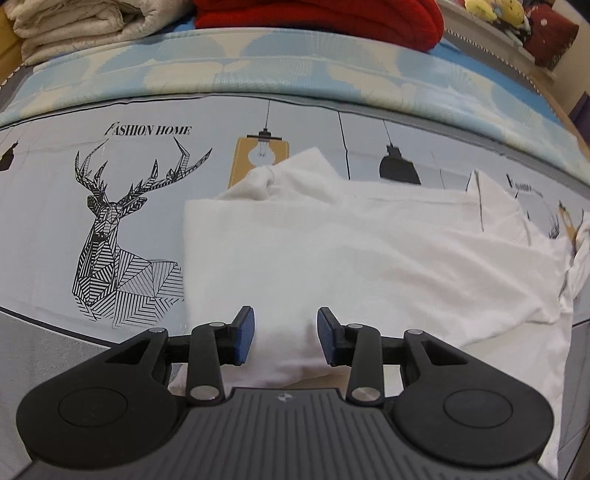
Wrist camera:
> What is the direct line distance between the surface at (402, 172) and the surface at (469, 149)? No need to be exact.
I'd say 18 cm.
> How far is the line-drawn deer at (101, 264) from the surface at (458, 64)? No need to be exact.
~87 cm
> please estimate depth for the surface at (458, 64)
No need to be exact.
Somewhere near 51 cm.
